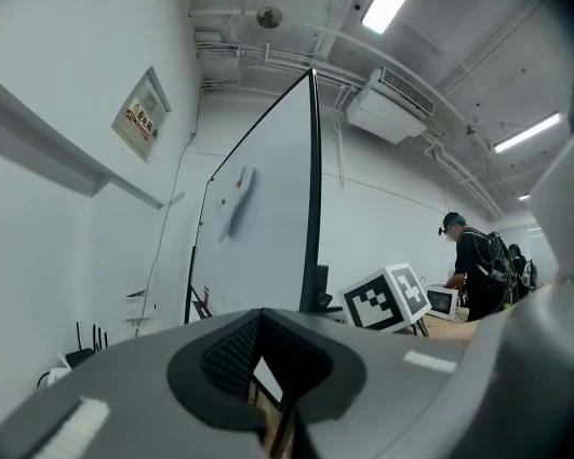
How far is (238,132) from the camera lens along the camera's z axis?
1.671 meters

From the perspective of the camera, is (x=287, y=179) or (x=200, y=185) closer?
(x=287, y=179)

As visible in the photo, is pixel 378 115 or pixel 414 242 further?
pixel 414 242

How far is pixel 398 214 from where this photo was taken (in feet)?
7.080

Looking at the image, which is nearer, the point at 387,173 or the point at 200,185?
the point at 200,185

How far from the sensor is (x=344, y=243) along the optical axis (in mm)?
1852

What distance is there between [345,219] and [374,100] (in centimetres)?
145.1

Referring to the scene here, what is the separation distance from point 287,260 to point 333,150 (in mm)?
2067

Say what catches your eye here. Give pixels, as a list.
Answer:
- person (476, 271)

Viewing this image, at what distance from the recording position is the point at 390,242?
6.757ft

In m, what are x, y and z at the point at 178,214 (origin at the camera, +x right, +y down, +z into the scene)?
(-1.063, -0.154, 1.398)

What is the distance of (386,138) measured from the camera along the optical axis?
2080 mm

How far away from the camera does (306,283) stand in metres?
0.283

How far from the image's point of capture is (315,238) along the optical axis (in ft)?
0.991

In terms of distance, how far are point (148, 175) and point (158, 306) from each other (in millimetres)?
1242

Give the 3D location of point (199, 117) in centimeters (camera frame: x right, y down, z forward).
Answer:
(-100.7, -137.3, 155.6)

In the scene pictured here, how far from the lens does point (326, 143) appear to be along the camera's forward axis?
196.9cm

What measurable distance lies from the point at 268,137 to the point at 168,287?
5.242ft
